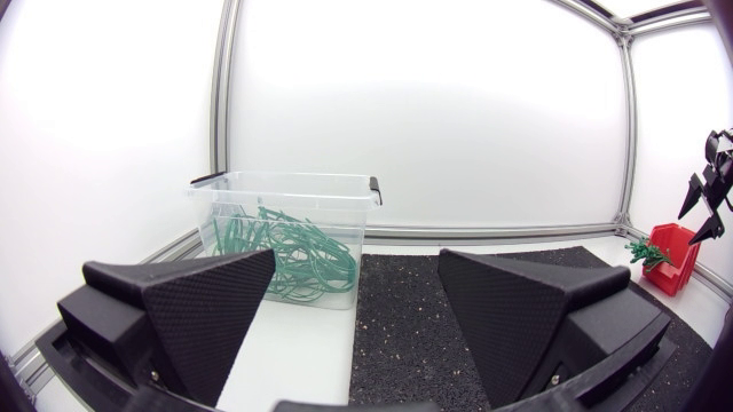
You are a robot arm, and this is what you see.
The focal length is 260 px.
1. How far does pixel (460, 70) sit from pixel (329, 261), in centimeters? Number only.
54
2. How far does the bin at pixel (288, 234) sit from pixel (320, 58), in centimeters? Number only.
45
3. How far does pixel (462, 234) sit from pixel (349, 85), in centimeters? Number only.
45
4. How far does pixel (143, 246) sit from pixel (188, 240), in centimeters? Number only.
11
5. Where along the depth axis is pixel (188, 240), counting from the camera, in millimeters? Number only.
457
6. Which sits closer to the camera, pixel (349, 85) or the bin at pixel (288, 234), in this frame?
bin at pixel (288, 234)
